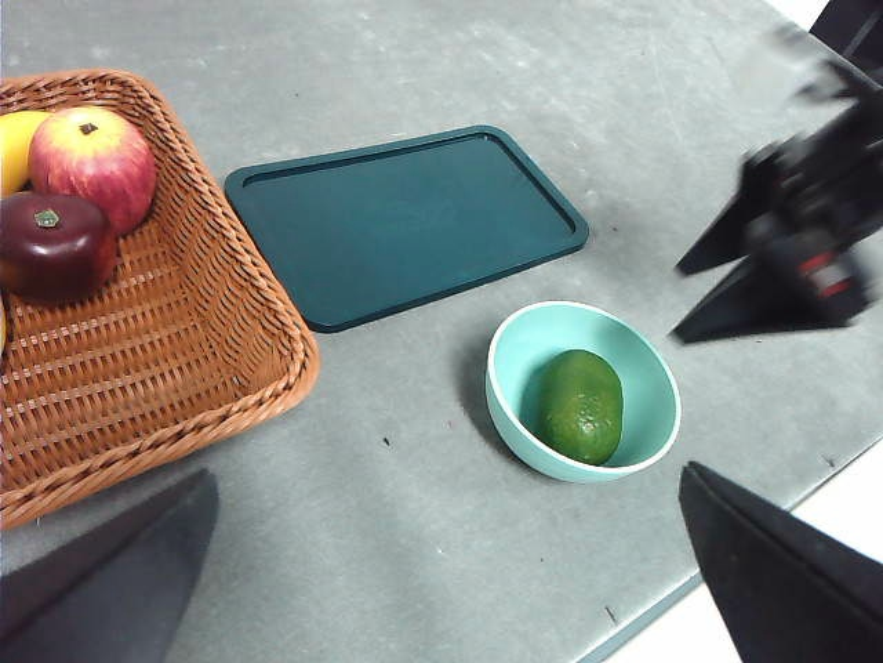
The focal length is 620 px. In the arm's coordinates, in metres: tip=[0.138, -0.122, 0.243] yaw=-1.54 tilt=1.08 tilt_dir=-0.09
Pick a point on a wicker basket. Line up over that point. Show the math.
Wicker basket: at (167, 359)
Where the gripper would land: below the image
Offset right in the image ≈ -0.127 m
Offset up in the image ≈ 0.170 m
Image right, in the arm's axes = (cos(yaw), sin(yaw)) = (cos(-1.54), sin(-1.54)) = (0.031, -1.000)
Image up, in the arm's axes = (-sin(yaw), cos(yaw)) = (1.000, 0.031)
Move = offset right * image right + offset up * image up = -0.127 * (0.031, -1.000) + 0.170 * (1.000, 0.031) = (0.166, 0.132) m
Target = tip + move = (0.138, -0.122) + (0.166, 0.132) = (0.304, 0.010) m
Length of the move = sqrt(0.166^2 + 0.132^2) = 0.212 m
Lined up before the move (within 0.02 m)? 0.212 >= 0.02, so no
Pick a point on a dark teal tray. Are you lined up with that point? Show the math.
Dark teal tray: at (402, 223)
Where the gripper would land: below the image
Offset right in the image ≈ 0.004 m
Offset up in the image ≈ 0.328 m
Image right, in the arm's axes = (cos(yaw), sin(yaw)) = (cos(-1.54), sin(-1.54)) = (0.031, -1.000)
Image up, in the arm's axes = (-sin(yaw), cos(yaw)) = (1.000, 0.031)
Move = offset right * image right + offset up * image up = 0.004 * (0.031, -1.000) + 0.328 * (1.000, 0.031) = (0.328, 0.006) m
Target = tip + move = (0.138, -0.122) + (0.328, 0.006) = (0.466, -0.116) m
Length of the move = sqrt(0.328^2 + 0.006^2) = 0.328 m
Lined up (within 0.02 m)? 0.328 >= 0.02, so no
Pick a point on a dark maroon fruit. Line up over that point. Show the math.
Dark maroon fruit: at (54, 242)
Where the gripper would land: below the image
Offset right in the image ≈ -0.182 m
Offset up in the image ≈ 0.194 m
Image right, in the arm's axes = (cos(yaw), sin(yaw)) = (cos(-1.54), sin(-1.54)) = (0.031, -1.000)
Image up, in the arm's axes = (-sin(yaw), cos(yaw)) = (1.000, 0.031)
Move = offset right * image right + offset up * image up = -0.182 * (0.031, -1.000) + 0.194 * (1.000, 0.031) = (0.188, 0.188) m
Target = tip + move = (0.138, -0.122) + (0.188, 0.188) = (0.326, 0.066) m
Length of the move = sqrt(0.188^2 + 0.188^2) = 0.266 m
Lined up before the move (within 0.02 m)? 0.266 >= 0.02, so no
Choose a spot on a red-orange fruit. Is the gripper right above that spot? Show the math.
Red-orange fruit: at (91, 165)
Where the gripper would land: below the image
Offset right in the image ≈ -0.181 m
Offset up in the image ≈ 0.251 m
Image right, in the arm's axes = (cos(yaw), sin(yaw)) = (cos(-1.54), sin(-1.54)) = (0.031, -1.000)
Image up, in the arm's axes = (-sin(yaw), cos(yaw)) = (1.000, 0.031)
Move = offset right * image right + offset up * image up = -0.181 * (0.031, -1.000) + 0.251 * (1.000, 0.031) = (0.245, 0.189) m
Target = tip + move = (0.138, -0.122) + (0.245, 0.189) = (0.383, 0.067) m
Length of the move = sqrt(0.245^2 + 0.189^2) = 0.309 m
Lined up (within 0.02 m)? 0.309 >= 0.02, so no
